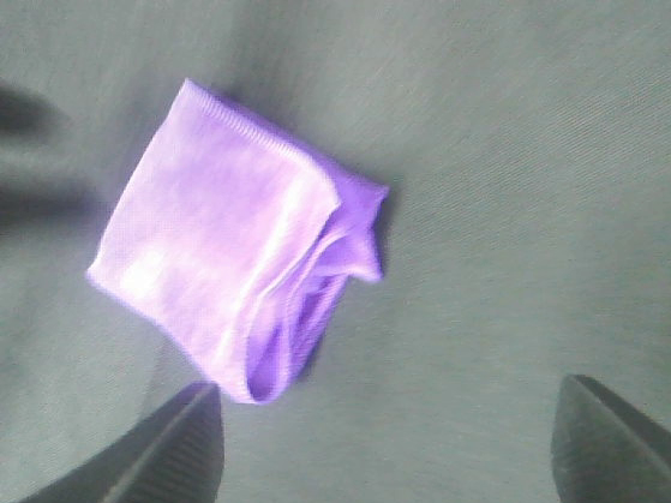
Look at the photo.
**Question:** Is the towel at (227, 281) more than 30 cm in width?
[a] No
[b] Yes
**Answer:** a

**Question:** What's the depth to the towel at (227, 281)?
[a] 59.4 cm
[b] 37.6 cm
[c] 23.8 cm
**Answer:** b

